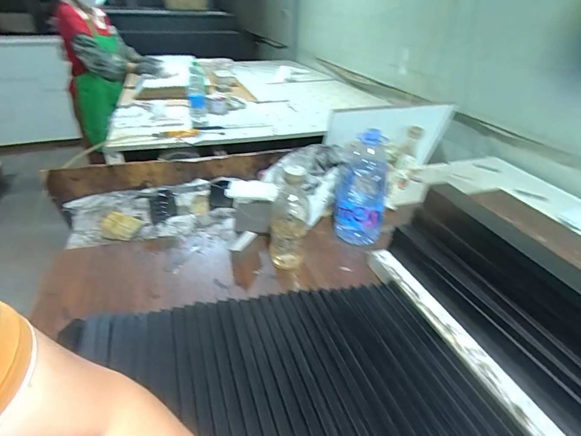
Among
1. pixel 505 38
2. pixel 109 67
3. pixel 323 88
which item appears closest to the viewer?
pixel 505 38

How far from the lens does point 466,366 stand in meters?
0.475

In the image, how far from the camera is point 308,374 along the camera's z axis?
462mm

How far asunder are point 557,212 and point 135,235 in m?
1.084

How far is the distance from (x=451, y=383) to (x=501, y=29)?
4.040 feet

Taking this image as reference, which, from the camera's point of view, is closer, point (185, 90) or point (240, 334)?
point (240, 334)

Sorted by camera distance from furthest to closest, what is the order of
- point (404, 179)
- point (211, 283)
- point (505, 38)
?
point (505, 38), point (404, 179), point (211, 283)

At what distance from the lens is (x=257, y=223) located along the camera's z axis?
765 mm

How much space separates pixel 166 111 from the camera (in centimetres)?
155.1

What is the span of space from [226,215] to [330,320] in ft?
1.389

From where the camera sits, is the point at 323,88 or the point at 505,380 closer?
the point at 505,380

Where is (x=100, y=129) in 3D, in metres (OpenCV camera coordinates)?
(-1.208, -0.562, 2.161)

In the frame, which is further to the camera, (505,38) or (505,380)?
(505,38)

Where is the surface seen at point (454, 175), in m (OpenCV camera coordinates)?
(0.520, -0.133, 1.076)

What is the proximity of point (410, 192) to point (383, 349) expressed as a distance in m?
0.650

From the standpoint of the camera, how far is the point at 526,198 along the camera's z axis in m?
0.958

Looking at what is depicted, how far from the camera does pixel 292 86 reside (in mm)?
2112

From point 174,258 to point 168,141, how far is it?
0.697 metres

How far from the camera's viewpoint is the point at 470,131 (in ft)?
4.049

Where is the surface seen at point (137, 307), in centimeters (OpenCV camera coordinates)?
(-26.5, 15.6, 58.9)

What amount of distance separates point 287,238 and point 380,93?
1.333 metres

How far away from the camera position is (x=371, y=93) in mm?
1770

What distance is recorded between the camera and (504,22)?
114.5 cm
